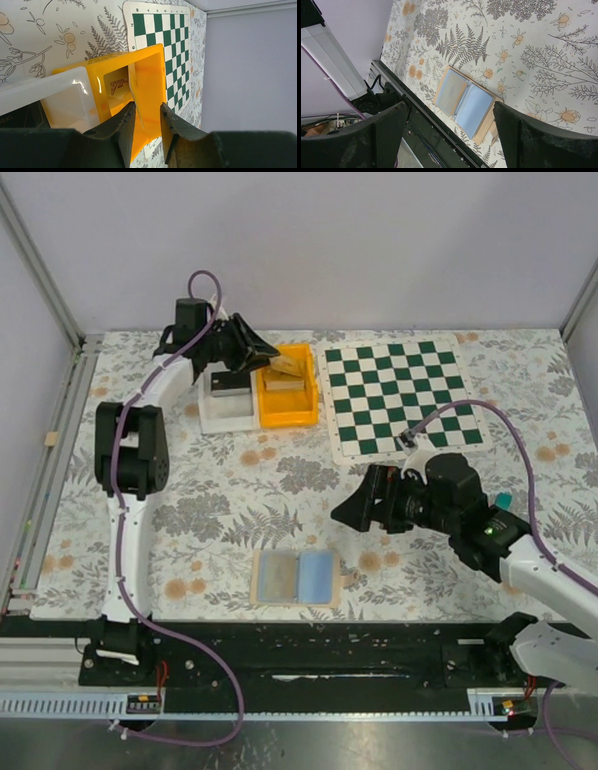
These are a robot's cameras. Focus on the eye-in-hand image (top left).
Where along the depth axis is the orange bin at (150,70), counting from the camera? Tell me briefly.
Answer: Somewhere near 8.2 inches.
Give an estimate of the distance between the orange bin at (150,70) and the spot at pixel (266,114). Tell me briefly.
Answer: Around 29.2 inches, point to point.
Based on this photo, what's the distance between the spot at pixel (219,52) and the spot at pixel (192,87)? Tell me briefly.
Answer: They're about 10.2 inches apart.
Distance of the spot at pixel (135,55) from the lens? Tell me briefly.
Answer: The spot at pixel (135,55) sits about 6.0 inches away.
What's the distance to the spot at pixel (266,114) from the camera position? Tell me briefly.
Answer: I'd estimate 27.1 inches.
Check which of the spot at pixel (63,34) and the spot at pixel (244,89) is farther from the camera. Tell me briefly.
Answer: Farther: the spot at pixel (244,89)
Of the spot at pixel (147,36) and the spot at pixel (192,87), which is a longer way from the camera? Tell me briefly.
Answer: The spot at pixel (192,87), by depth.
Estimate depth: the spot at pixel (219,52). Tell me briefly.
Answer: Estimated at 28.4 inches.
